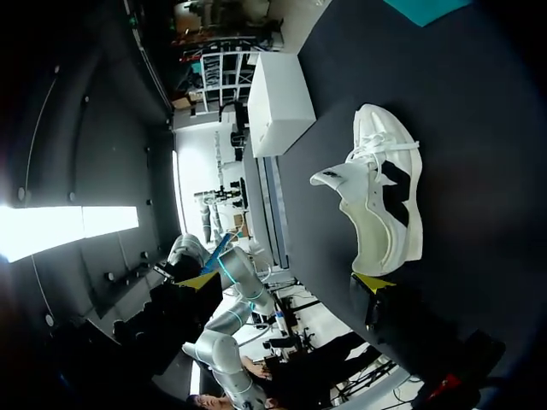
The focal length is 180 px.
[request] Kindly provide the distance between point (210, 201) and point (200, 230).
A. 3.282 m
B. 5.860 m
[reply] A
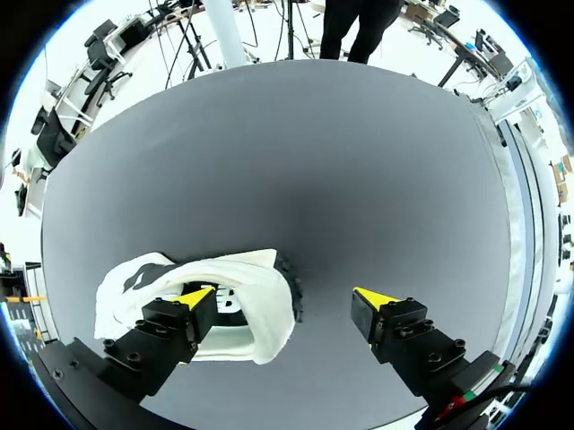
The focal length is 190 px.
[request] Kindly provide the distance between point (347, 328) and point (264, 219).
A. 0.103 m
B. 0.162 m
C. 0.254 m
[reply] B
